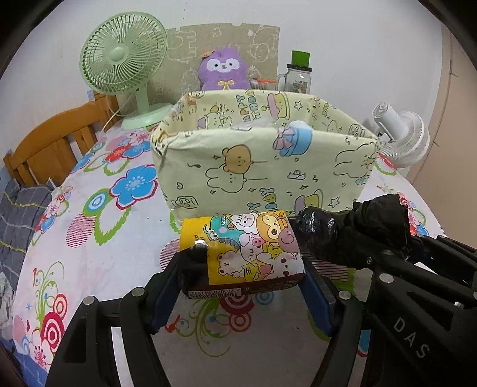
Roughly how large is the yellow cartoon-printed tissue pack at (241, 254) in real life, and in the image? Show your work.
True span ≈ 6.6 cm
Endpoints: (188, 259), (299, 249)
Span in pixels = √((299 - 188)² + (259 - 249)²) = 111 px
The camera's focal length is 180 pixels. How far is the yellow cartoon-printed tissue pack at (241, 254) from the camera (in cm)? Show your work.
Distance = focal length × true span / span in pixels = 180 × 6.6 / 111 = 10.7 cm
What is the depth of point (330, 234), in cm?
12.1
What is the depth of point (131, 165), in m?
0.266
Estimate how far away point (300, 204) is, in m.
0.168
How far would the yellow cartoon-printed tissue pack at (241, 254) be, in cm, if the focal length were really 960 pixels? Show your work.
Distance = focal length × true span / span in pixels = 960 × 6.6 / 111 = 57.1 cm
